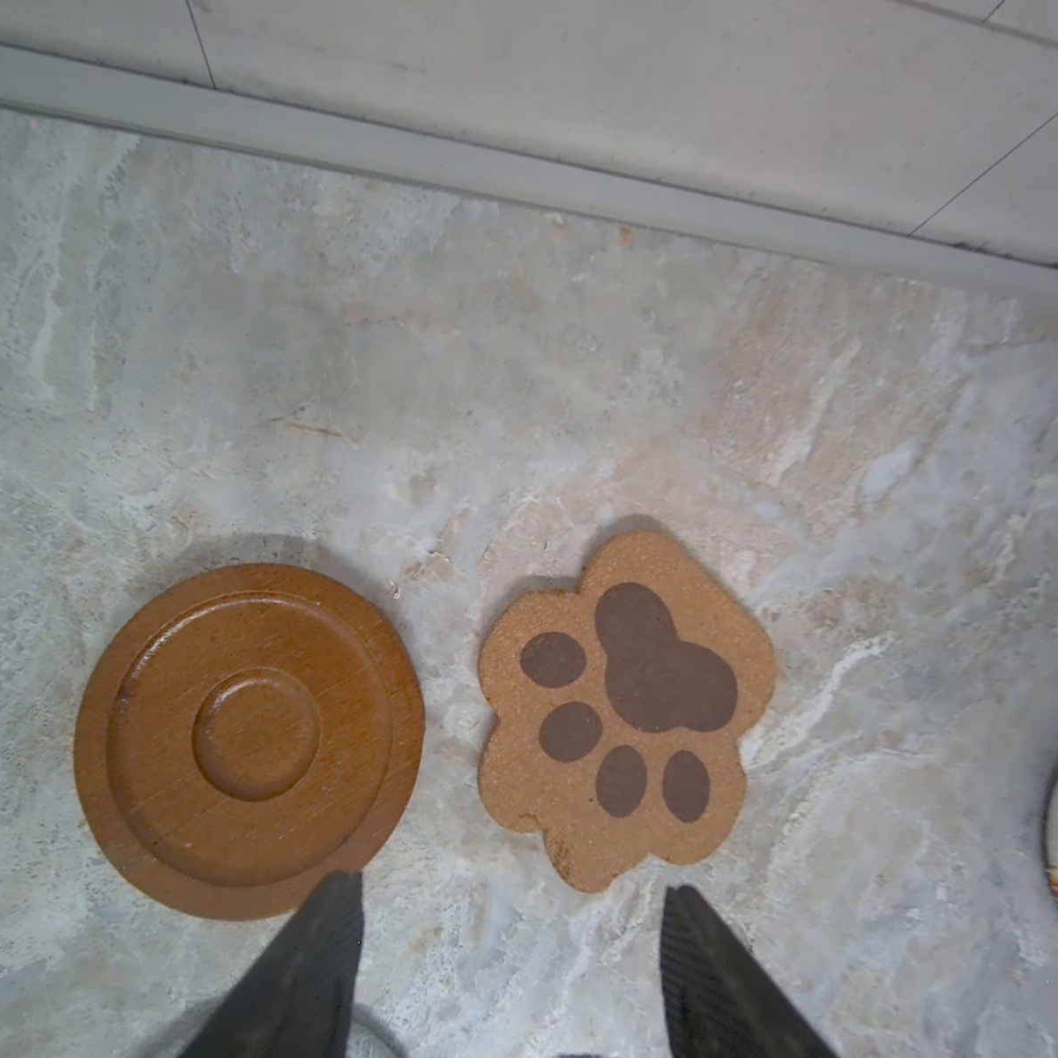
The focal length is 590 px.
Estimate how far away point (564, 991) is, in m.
0.22
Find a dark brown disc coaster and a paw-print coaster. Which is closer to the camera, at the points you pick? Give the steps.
Dark brown disc coaster: at (249, 725), depth ≈ 20.2 cm
Paw-print coaster: at (630, 666), depth ≈ 23.0 cm
Compare the depths: 20.2 < 23.0
Closer to the camera: dark brown disc coaster
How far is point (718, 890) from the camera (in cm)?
23.6
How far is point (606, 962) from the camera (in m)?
0.23
